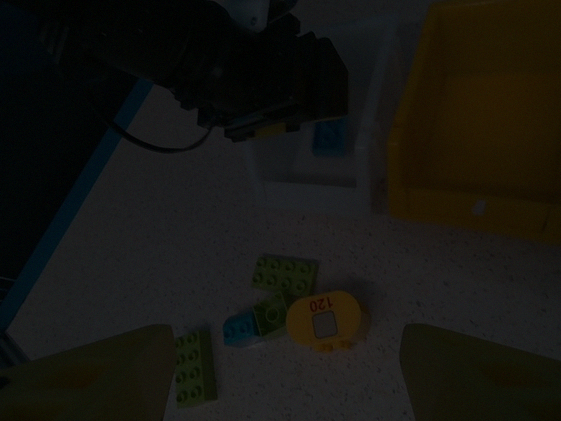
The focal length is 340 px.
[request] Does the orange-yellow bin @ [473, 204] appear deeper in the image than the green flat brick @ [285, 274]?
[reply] nope
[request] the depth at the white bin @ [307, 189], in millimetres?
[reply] 310 millimetres
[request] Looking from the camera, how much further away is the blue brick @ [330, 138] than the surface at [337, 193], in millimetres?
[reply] 60 millimetres
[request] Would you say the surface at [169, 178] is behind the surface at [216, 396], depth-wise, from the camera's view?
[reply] yep
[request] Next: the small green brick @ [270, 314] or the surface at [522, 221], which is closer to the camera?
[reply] the surface at [522, 221]
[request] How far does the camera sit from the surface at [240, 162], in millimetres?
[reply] 427 millimetres
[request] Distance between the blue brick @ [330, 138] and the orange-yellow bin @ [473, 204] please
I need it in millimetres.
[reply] 158 millimetres
